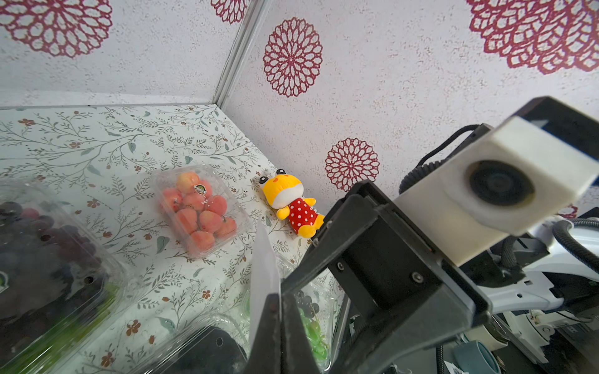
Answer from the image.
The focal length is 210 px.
Say the depth of the spot at [138, 99]. [mm] Number only.
Answer: 572
Say the depth of the spot at [177, 69]. [mm] Number only.
Answer: 613
Say the depth of the spot at [290, 302]. [mm] Number only.
Answer: 84
Say the depth of the spot at [254, 352]. [mm] Number only.
Answer: 62
Say the depth of the spot at [153, 177]. [mm] Number only.
Answer: 407
Say the depth of the spot at [447, 279]. [mm] Number only.
Answer: 110
Give the 3D distance separating the spot at [138, 99] and the spot at [290, 302]. [mm] Number only.
Answer: 685
